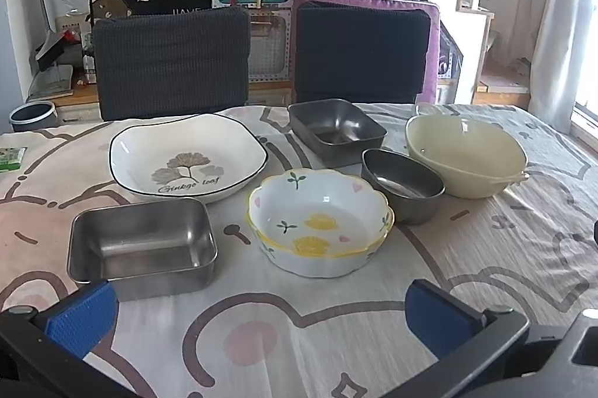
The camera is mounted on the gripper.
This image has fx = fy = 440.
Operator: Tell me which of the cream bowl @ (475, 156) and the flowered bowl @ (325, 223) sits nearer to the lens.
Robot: The flowered bowl
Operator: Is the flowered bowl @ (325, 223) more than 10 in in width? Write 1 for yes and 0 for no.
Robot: 0
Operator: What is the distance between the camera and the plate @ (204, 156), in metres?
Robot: 0.62 m
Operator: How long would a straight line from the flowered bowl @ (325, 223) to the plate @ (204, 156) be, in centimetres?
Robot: 22 cm
